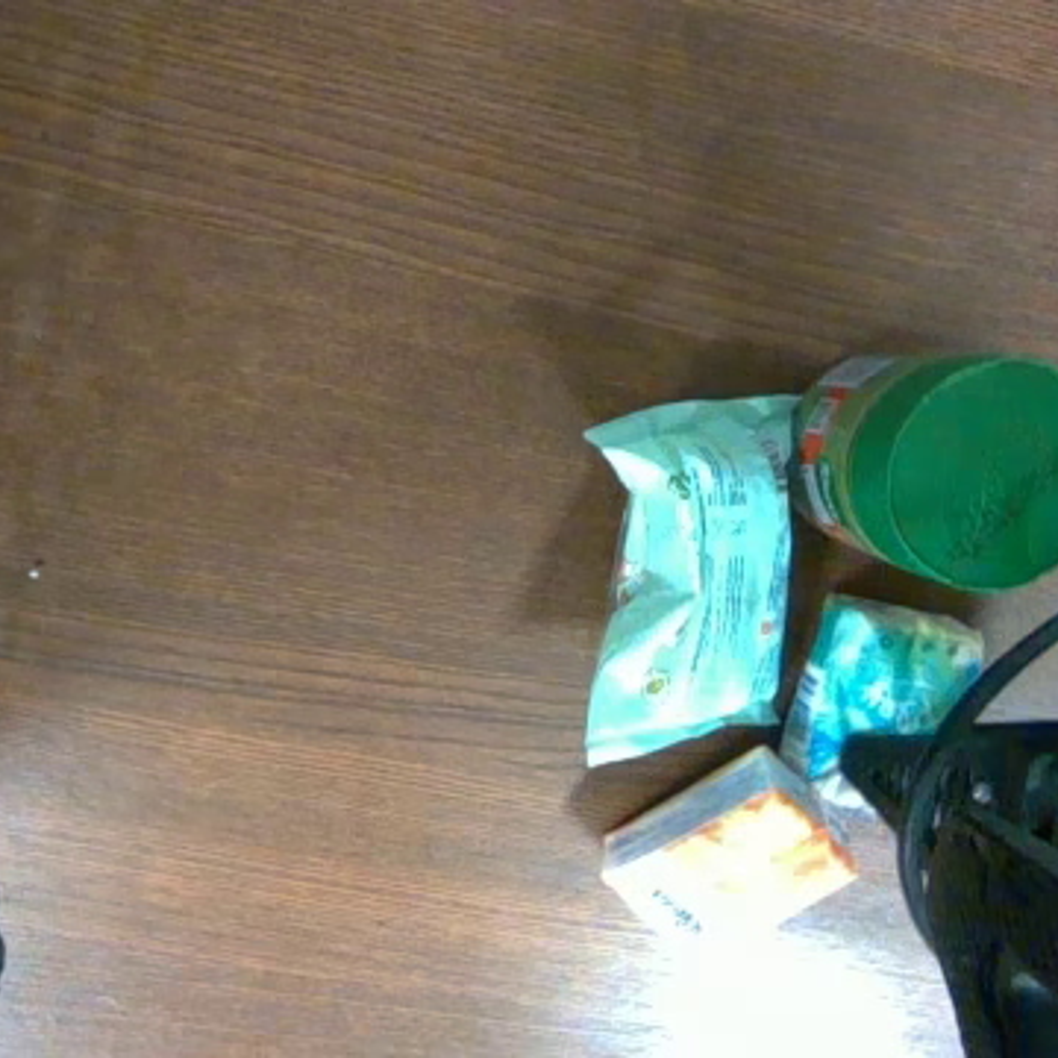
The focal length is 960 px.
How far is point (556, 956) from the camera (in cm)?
37.8
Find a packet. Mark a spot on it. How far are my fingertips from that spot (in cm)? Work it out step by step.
Where the fingertips would meet: at (459, 869), depth ≈ 9.5 cm
Packet: at (695, 454), depth ≈ 29.7 cm
Forward = object depth - fingertip depth = 29.7 - 9.5 = 20.2 cm
Right of the fingertips ≈ 7.1 cm
Down from the fingertips ≈ -5.8 cm
Straight-line distance = sqrt(forward^2 + right^2 + down^2) = sqrt(20.2^2 + 7.1^2 + (-5.8)^2) = 22.2 cm
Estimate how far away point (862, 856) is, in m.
0.377
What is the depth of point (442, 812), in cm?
36.5
